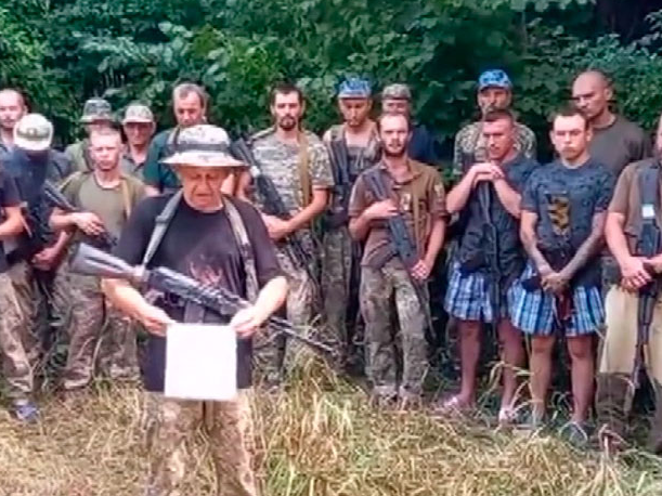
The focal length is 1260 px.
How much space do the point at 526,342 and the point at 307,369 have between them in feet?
4.33

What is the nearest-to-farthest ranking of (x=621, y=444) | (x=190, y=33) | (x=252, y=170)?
(x=621, y=444) < (x=252, y=170) < (x=190, y=33)

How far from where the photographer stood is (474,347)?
23.1ft

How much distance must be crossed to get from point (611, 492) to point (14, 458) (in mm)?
3044

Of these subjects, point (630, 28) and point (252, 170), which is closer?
point (252, 170)

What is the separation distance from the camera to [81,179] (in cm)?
734

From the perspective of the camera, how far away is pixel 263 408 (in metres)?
5.76

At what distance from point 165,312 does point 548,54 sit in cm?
460

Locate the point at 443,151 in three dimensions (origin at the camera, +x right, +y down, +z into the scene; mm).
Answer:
(730, -629, 8294)

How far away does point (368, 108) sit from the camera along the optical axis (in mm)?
7529

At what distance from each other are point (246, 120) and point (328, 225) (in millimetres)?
1997

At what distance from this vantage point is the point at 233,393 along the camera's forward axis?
4446 millimetres

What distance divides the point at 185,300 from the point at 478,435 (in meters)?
2.02

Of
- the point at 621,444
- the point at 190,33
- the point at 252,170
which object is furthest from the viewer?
the point at 190,33

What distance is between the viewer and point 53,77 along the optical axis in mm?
11296

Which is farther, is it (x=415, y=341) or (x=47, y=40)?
(x=47, y=40)

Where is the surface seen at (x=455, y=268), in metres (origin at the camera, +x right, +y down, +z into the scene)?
(0.69, 0.11, 7.05)

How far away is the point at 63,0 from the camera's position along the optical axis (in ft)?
41.6

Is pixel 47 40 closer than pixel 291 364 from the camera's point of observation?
No

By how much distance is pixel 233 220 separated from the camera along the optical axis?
474 centimetres

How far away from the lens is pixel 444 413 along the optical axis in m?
6.36

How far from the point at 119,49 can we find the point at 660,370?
251 inches

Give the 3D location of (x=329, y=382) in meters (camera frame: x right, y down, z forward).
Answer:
(-0.01, 0.68, 6.34)
